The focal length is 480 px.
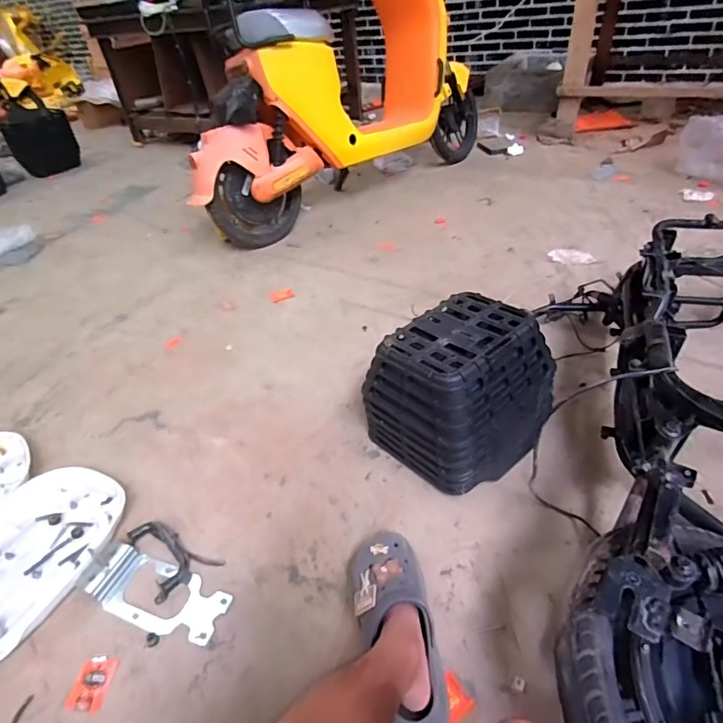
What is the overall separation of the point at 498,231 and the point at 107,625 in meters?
1.556

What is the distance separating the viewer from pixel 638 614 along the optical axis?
499mm

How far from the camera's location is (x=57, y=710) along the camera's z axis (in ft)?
2.210

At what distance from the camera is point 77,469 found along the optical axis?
1.004m

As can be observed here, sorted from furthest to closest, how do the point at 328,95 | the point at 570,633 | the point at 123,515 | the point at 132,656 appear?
the point at 328,95, the point at 123,515, the point at 132,656, the point at 570,633

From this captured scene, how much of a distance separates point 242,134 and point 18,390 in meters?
1.019

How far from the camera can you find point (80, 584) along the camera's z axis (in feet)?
2.631

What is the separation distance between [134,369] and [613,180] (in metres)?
1.961

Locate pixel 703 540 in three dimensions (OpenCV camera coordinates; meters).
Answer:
(0.431, 0.226, 0.611)

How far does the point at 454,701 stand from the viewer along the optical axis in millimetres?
644

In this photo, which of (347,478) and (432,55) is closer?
(347,478)

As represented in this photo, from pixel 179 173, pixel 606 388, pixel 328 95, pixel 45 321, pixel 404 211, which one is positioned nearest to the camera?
pixel 606 388

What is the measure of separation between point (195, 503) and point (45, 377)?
69.9 cm

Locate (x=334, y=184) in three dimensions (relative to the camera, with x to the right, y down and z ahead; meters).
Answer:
(-0.122, -0.808, 2.211)

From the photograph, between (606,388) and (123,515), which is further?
(606,388)

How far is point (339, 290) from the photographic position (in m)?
1.498

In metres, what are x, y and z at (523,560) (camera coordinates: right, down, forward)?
(0.265, 0.325, 0.790)

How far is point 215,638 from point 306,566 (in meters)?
0.168

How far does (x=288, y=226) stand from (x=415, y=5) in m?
0.960

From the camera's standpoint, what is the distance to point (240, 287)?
5.208ft

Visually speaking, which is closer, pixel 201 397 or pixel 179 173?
pixel 201 397

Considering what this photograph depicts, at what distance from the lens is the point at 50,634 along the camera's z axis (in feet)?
2.479

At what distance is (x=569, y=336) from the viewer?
1196 mm
